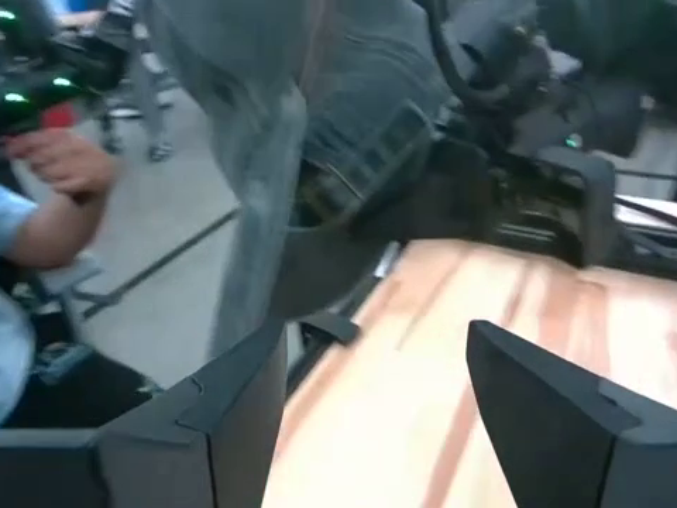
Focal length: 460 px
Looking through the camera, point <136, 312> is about 1869 millimeters away.
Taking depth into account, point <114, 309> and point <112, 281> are 227 millimeters apart.
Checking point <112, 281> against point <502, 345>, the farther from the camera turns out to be point <112, 281>.
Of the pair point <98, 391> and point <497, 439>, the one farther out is point <98, 391>.
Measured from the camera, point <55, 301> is 825 millimeters away.
